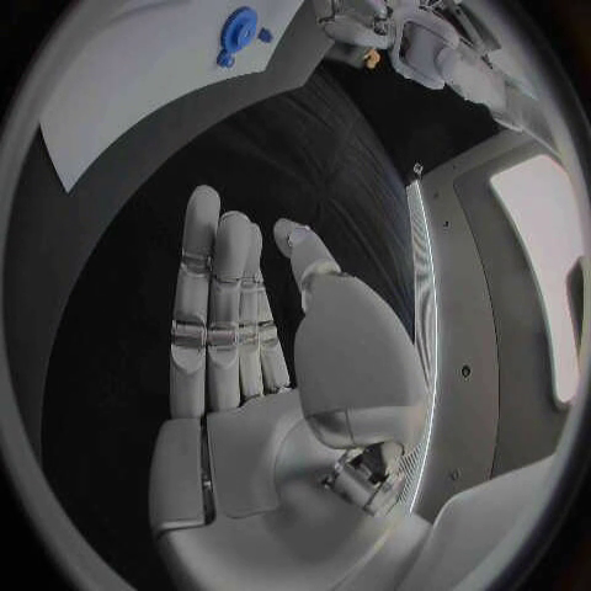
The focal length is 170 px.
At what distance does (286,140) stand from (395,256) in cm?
102.4

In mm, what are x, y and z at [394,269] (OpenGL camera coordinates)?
(764, 156, -1081)

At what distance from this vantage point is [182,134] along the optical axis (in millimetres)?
192

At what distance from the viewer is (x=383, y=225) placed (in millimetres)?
1120

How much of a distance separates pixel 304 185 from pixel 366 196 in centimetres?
61.0

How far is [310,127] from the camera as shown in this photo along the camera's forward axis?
2.803 ft

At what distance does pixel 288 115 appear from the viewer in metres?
0.758

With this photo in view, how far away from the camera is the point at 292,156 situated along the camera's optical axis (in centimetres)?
70.4

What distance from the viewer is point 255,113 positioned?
62.1 cm

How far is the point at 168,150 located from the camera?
0.608 feet

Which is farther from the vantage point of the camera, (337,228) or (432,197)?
(432,197)

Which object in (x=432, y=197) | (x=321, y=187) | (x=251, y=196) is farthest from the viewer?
(x=432, y=197)

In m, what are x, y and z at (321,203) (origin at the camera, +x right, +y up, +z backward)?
(0.153, 0.361, -0.764)

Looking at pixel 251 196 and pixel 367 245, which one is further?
pixel 367 245

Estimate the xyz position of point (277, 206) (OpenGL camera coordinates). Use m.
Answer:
(-0.051, 0.276, -0.607)

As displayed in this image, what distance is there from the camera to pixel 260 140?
2.002 ft

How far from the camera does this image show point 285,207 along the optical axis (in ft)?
2.057

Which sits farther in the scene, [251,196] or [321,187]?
[321,187]

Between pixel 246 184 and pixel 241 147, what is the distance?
157 mm

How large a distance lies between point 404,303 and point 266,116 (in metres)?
1.319

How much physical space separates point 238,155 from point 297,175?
287 mm

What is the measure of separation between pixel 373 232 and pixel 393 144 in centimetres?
197.2

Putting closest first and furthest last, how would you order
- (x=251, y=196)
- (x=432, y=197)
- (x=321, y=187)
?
1. (x=251, y=196)
2. (x=321, y=187)
3. (x=432, y=197)
